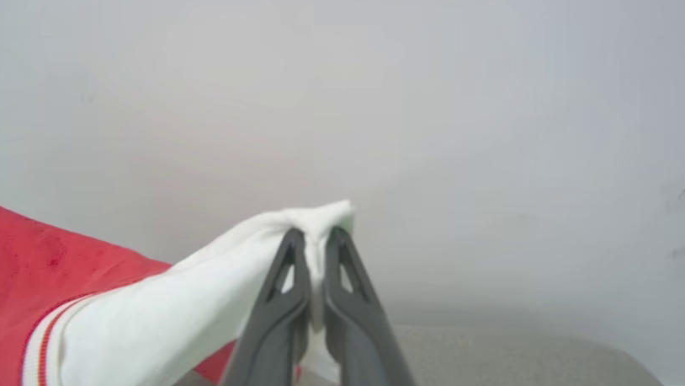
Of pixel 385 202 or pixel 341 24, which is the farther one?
pixel 385 202

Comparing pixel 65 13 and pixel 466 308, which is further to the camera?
pixel 466 308

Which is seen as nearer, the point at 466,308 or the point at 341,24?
the point at 341,24

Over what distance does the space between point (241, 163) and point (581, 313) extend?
0.52 meters

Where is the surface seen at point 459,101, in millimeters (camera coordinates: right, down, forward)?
(128, -100, 475)

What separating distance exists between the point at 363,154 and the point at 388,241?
0.13 metres

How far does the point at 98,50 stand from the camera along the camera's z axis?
491 mm

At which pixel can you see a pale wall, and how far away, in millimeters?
[449,44], 448 millimeters

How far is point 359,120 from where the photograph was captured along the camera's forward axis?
49.9cm

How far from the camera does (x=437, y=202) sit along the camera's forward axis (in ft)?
1.77

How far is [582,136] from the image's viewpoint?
18.85 inches

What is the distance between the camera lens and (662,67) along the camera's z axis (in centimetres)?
43.5

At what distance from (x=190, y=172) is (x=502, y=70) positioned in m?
0.40

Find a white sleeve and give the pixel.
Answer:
[153,330]

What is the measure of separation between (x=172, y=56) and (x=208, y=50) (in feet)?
0.15

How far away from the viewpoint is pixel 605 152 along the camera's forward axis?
484 mm

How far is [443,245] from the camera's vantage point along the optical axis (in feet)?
1.87

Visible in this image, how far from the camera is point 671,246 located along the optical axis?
1.742ft

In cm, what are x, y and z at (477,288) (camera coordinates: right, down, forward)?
(19.2, 13.7, 60.0)
